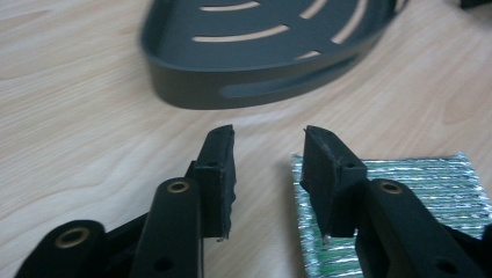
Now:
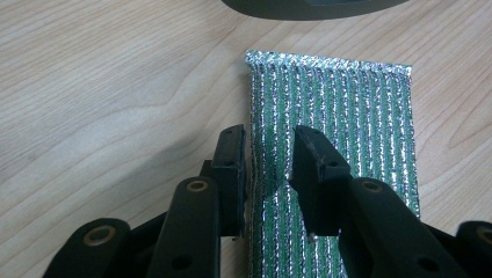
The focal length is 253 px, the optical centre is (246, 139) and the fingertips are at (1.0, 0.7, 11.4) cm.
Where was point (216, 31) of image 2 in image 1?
[152, 122]
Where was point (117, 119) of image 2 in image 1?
[52, 201]
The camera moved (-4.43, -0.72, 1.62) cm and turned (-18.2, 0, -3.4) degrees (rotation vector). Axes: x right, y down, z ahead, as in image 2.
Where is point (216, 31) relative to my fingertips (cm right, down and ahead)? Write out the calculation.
Match in image 1: (152, 122)
Lens distortion: small
Without the rotation = (152, 122) rotated by (18.2, 0, 3.4) degrees = (148, 30)
Parallax in x = 148 - 216 = -68 px
Pixels from centre = 148 - 246 = -98 px
Depth = (focal length * move right - pixels from centre * move ahead) / parallax = (253 * (-4.43) - (-98) * 1.62) / (-68) = (-1120.79 - (-158.76)) / (-68) = -962.03 / (-68) = 14.1 cm
Right of the camera = (x - centre x) * depth / focal length = (216 - 246) * 14.1 / 253 = -1.7 cm
Down from the camera = (y - centre y) * depth / focal length = (31 - 139) * 14.1 / 253 = -6.0 cm
From the fingertips = (right, down, depth) - fingertips = (-1.7, -6.0, 14.1) - (1.0, 0.7, 11.4) = (-2.7, -6.7, 2.7) cm
Is that point where the fingertips would close? no
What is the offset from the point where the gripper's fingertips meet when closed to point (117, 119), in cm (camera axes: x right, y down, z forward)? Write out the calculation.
Match in image 1: (52, 201)
Lens distortion: small
Without the rotation = (52, 201) rotated by (18.2, 0, 3.4) degrees = (55, 108)
Parallax in x = 55 - 117 = -62 px
Pixels from centre = 55 - 246 = -191 px
Depth = (focal length * move right - pixels from centre * move ahead) / parallax = (253 * (-4.43) - (-191) * 1.62) / (-62) = (-1120.79 - (-309.42)) / (-62) = -811.37 / (-62) = 13.1 cm
Right of the camera = (x - centre x) * depth / focal length = (117 - 246) * 13.1 / 253 = -6.7 cm
Down from the camera = (y - centre y) * depth / focal length = (119 - 139) * 13.1 / 253 = -1.0 cm
From the fingertips = (right, down, depth) - fingertips = (-6.7, -1.0, 13.1) - (1.0, 0.7, 11.4) = (-7.7, -1.7, 1.7) cm
Is that point where the fingertips would close? no
